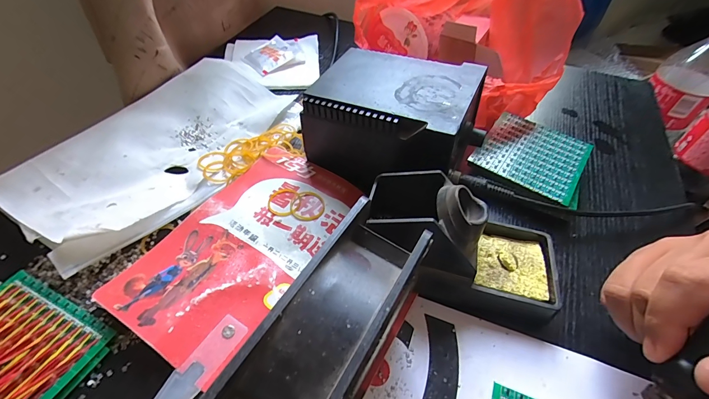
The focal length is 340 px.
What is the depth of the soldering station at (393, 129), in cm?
32.3
